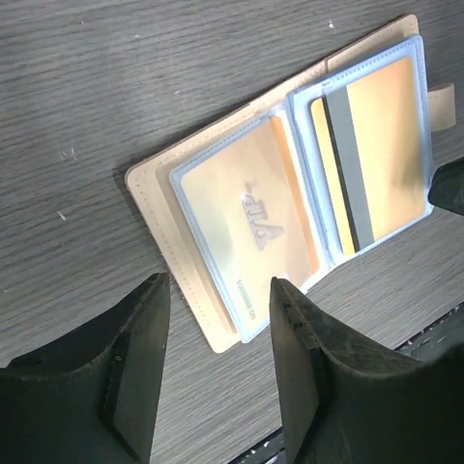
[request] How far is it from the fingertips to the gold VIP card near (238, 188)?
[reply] Around 0.046 m, I'd say.
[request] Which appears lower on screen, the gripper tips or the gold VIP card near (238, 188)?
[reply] The gripper tips are lower in the picture.
